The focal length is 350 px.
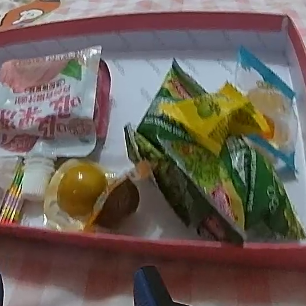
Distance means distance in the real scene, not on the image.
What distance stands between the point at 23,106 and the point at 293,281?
180 mm

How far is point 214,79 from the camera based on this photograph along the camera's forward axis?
241mm

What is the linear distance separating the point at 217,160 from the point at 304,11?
0.822 ft

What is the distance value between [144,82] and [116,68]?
0.098 ft

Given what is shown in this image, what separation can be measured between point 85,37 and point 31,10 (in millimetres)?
236

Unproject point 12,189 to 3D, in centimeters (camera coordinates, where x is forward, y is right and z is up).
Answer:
(19.1, -8.1, -2.1)

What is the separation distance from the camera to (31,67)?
0.213 m

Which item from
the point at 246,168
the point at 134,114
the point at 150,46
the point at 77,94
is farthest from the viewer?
the point at 150,46

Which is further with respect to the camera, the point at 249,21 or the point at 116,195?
the point at 249,21

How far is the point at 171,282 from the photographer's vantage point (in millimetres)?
157

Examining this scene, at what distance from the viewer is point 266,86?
0.204 metres

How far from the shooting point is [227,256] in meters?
0.144

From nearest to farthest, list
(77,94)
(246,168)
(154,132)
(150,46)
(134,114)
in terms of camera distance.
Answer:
(246,168), (154,132), (77,94), (134,114), (150,46)

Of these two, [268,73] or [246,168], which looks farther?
[268,73]

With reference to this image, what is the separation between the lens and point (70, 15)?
398 millimetres

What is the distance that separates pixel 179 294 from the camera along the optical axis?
152 millimetres

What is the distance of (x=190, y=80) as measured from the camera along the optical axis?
0.183m

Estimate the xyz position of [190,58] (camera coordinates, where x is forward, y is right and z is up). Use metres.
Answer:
(0.258, 0.030, 0.071)

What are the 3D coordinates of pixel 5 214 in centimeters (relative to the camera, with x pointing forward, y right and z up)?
(18.1, -8.2, -3.4)

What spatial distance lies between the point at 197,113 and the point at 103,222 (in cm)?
6.4

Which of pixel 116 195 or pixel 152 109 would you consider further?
pixel 152 109

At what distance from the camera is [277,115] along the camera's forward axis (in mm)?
192

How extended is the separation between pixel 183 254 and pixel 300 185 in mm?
79
